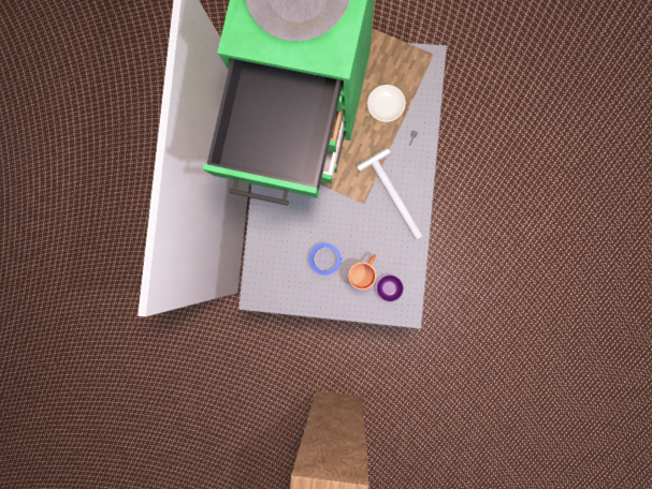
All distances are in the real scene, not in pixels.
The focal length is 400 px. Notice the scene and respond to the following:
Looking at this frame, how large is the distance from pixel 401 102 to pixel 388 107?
0.043 m

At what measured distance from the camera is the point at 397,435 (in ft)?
5.994

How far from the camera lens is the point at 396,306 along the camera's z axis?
1.252 m

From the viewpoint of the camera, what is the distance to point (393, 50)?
1.290 m

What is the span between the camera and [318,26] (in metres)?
0.853

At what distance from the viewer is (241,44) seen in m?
0.875

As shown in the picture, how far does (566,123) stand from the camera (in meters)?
1.841

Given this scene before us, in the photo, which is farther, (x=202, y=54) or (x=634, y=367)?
(x=634, y=367)

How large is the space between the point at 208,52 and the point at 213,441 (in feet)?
5.449

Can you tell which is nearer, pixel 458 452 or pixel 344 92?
pixel 344 92

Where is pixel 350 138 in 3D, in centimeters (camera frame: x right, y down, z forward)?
(7.9, -33.8, 128.1)

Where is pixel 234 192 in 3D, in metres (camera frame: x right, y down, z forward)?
(-0.205, -0.117, 0.905)

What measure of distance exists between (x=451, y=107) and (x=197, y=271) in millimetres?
1365

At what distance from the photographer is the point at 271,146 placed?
37.12 inches

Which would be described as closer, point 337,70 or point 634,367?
point 337,70

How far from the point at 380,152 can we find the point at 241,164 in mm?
491

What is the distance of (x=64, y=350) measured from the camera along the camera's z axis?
1952 millimetres
